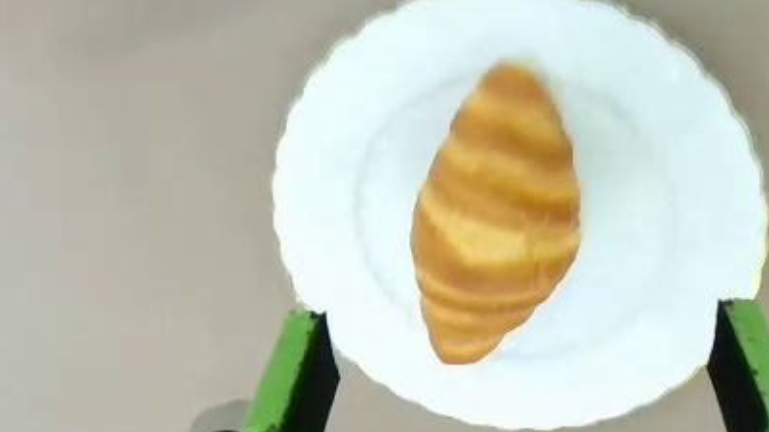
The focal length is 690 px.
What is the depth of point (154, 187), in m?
0.339
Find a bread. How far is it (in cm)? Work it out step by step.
Pixel: (495, 223)
Edge pixels: (414, 212), (577, 212)
Size in the image = 577 - 414 = 163 px
Actual size ~ 6.5 cm
Distance = focal length * actual size / size in the image = 690 * 6.5 / 163 = 27.5 cm
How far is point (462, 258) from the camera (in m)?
0.266
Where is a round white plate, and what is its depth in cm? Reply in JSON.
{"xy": [666, 162], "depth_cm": 28.2}
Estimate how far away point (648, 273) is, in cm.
30.3
